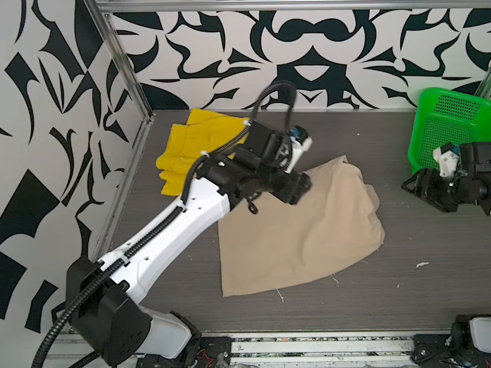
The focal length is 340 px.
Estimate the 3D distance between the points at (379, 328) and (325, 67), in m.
0.782
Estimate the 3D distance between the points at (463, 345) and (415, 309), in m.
0.149
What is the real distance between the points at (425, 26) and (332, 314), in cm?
85.7
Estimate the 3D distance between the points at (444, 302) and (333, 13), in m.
0.824
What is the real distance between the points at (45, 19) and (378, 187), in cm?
94.3
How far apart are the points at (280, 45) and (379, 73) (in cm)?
35.6
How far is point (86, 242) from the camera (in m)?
0.935
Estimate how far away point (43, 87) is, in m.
0.780
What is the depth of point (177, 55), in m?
1.108
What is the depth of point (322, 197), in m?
0.910
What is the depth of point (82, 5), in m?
0.935
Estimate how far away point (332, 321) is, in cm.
80.6
